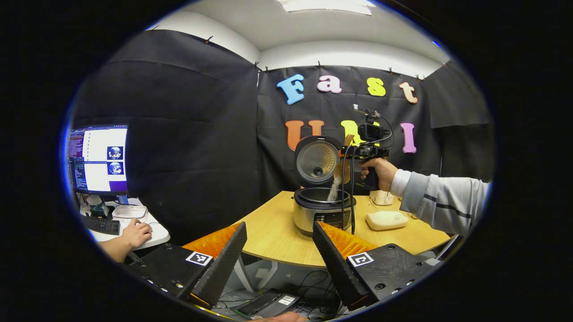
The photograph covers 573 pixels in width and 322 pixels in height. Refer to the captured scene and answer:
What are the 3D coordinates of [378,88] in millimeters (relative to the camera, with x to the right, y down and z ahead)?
(907, -819, 988)

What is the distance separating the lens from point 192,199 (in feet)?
2.498

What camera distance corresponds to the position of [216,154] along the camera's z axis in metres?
0.922

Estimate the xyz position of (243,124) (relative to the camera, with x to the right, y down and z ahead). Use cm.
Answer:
(-34.1, -35.8, 110.3)

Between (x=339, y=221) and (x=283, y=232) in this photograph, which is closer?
(x=339, y=221)

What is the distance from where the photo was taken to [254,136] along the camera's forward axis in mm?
1205

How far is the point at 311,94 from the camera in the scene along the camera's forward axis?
3.807 ft

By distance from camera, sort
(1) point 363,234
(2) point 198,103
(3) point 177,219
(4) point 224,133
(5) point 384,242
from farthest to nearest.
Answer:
1. (4) point 224,133
2. (2) point 198,103
3. (3) point 177,219
4. (1) point 363,234
5. (5) point 384,242

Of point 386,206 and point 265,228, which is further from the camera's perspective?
point 386,206

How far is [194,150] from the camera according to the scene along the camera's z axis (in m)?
0.779

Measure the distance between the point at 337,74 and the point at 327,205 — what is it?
1.369m

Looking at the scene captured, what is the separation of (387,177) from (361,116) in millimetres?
1015

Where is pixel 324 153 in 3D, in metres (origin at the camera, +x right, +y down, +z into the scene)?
(0.175, -0.043, 0.606)

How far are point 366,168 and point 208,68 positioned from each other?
1.182 m

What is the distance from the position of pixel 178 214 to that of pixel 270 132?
1.026 metres

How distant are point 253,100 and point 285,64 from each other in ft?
2.210

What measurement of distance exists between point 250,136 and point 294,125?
39.2cm

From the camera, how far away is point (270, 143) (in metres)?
1.212

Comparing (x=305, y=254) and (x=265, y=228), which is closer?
(x=305, y=254)

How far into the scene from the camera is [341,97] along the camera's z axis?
1094mm

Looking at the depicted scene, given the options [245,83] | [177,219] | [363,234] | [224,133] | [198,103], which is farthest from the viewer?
[245,83]

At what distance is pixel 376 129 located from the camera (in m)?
0.350

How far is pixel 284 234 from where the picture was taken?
1.594 feet
